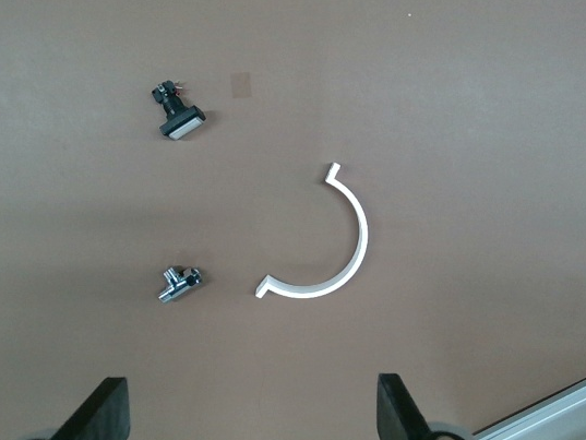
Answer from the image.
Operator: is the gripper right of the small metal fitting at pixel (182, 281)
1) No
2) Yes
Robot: 2
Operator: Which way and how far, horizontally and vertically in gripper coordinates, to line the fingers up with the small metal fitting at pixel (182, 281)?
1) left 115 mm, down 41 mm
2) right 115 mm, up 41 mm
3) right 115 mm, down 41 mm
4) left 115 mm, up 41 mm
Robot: 1
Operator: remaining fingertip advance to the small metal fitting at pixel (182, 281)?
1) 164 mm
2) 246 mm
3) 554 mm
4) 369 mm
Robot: 4
